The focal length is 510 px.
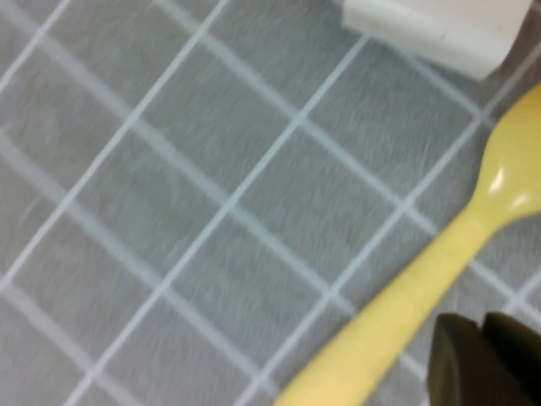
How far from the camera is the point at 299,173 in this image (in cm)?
18.9

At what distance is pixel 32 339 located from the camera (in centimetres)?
19.8

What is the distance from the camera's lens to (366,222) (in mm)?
185

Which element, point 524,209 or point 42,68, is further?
point 42,68

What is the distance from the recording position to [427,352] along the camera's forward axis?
0.181m

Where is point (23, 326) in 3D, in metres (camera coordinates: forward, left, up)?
(0.199, 0.094, -0.043)

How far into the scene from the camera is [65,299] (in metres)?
0.197

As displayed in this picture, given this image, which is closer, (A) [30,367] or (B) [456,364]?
(B) [456,364]

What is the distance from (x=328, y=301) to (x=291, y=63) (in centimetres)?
8.9

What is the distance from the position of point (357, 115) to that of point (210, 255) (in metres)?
0.075

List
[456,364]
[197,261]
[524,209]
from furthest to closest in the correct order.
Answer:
1. [197,261]
2. [524,209]
3. [456,364]

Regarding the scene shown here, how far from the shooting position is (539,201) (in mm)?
170

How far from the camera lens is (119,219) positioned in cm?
19.6

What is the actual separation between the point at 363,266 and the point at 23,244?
0.130 m

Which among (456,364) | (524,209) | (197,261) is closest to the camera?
(456,364)

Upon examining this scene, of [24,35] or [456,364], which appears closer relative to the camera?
[456,364]

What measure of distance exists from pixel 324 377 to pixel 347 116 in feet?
0.305

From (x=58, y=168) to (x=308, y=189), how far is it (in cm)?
9.7

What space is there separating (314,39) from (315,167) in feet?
0.156

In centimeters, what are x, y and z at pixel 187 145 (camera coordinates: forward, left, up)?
(19.4, 3.1, 2.6)

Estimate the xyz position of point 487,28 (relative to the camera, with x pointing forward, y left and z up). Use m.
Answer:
(0.160, -0.067, 0.058)

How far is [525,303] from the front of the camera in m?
0.178

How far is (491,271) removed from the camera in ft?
0.588
